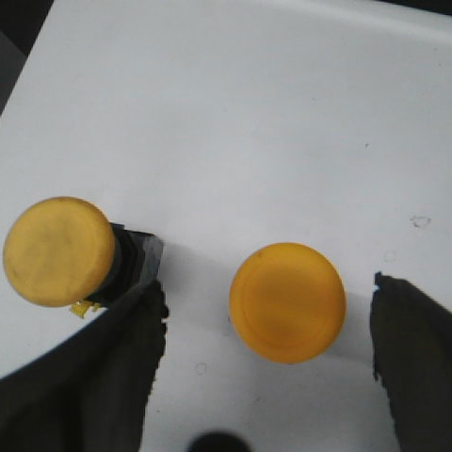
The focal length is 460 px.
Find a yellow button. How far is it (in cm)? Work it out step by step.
Location: (286, 301)
Edge pixels: (287, 243), (287, 363)
Span in pixels = 363 - 243 = 120 px
Real span ~ 3.9 cm
Depth = focal length * real span / span in pixels = 460 * 3.9 / 120 = 14.9 cm
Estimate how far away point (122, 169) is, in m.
0.247
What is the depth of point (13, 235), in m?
0.161
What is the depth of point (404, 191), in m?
0.234
